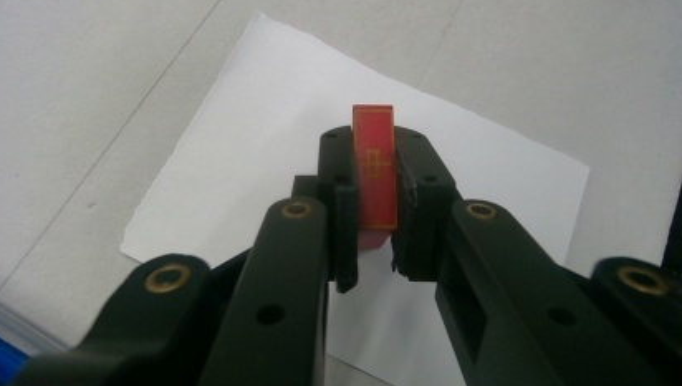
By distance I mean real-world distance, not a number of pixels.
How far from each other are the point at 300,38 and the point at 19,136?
112 mm

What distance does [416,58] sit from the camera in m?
0.146

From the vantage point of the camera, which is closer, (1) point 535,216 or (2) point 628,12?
(1) point 535,216

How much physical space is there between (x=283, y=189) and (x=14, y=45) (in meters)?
0.123

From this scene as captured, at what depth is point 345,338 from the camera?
4.62 inches

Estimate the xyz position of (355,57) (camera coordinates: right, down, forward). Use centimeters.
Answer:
(0.6, -5.5, 14.5)

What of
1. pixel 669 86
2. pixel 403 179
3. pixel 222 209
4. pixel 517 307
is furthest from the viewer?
pixel 669 86

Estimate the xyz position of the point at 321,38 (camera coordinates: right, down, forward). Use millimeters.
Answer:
(-8, -63, 147)

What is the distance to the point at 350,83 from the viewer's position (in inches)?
5.58

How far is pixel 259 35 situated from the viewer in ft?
0.479

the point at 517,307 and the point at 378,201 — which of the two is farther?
the point at 378,201

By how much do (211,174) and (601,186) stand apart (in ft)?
0.480

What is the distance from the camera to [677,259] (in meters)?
0.129

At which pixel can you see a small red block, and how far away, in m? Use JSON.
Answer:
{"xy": [374, 169], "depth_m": 0.104}

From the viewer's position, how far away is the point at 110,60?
0.141m

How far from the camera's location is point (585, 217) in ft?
0.430

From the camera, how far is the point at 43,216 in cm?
12.5

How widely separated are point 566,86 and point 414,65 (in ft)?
0.208
